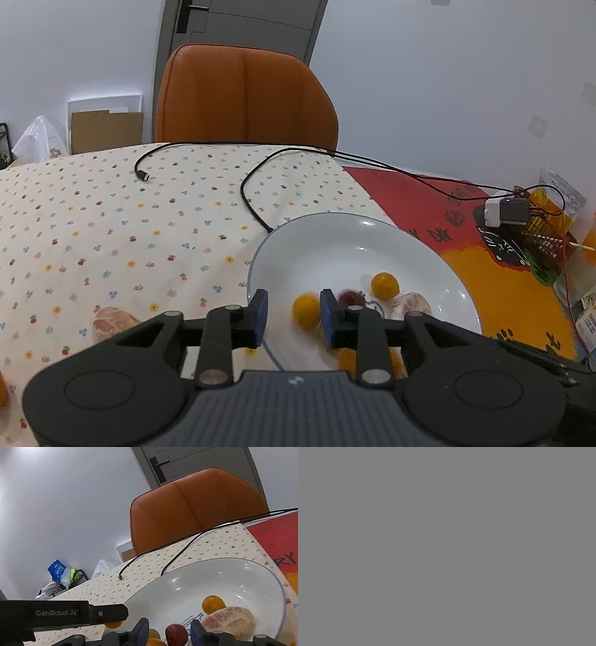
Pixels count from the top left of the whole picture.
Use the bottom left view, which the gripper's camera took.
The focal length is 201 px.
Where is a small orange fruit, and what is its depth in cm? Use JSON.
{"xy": [213, 603], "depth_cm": 21.1}
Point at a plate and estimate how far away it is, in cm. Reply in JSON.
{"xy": [217, 580], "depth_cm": 25.0}
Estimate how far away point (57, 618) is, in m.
0.121
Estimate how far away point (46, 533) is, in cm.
173.8
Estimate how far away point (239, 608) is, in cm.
18.9
